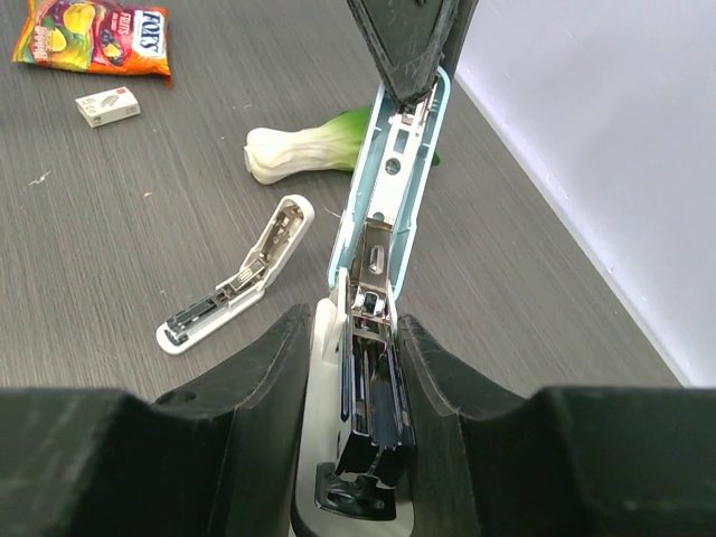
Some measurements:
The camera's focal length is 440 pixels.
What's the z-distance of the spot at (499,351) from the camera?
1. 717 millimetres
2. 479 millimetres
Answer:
2
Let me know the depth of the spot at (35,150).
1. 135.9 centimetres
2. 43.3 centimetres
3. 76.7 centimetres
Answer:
2
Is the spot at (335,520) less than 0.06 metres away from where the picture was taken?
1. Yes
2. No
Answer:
2
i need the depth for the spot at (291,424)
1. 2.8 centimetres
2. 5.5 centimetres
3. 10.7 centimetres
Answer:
3
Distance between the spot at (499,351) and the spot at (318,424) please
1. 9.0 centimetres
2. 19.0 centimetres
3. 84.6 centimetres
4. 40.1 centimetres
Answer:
4
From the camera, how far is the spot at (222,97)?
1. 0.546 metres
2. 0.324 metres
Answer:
1
